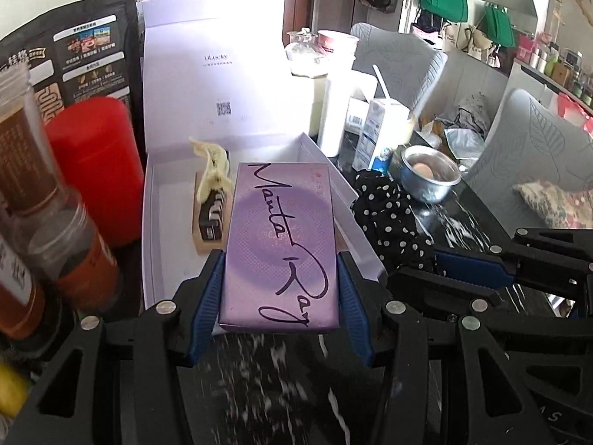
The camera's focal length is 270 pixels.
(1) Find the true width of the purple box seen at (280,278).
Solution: 4.9 cm
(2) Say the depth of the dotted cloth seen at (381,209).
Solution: 12.8 cm
